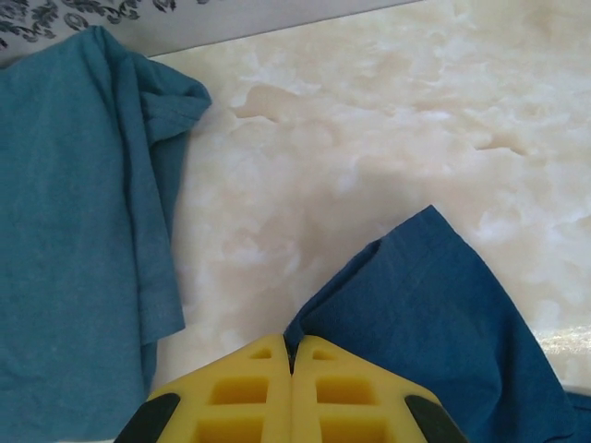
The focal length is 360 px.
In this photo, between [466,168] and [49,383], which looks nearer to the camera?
[49,383]

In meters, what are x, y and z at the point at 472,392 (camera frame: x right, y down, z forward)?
(0.093, 0.086, 0.183)

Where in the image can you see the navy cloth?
(434, 315)

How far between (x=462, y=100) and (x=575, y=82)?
0.068m

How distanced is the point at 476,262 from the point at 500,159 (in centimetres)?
6.7

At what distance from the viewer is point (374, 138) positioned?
23.3 cm

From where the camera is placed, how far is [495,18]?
238 mm

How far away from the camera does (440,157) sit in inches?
8.85

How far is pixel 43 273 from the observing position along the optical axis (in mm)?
195

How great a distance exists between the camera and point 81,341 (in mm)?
191

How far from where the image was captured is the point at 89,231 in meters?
0.195

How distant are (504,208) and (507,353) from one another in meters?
0.082

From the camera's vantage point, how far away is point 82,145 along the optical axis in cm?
19.7

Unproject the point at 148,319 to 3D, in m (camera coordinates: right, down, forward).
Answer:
(-0.078, 0.052, 0.199)

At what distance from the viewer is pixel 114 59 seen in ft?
0.680

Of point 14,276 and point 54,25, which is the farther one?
point 54,25

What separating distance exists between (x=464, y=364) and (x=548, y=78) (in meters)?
0.183
